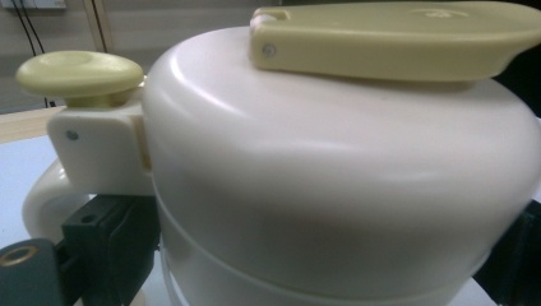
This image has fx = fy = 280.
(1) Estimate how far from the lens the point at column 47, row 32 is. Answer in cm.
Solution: 100.9 cm
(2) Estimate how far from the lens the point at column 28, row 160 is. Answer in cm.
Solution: 19.5 cm
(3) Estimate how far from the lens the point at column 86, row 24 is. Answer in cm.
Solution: 107.7 cm
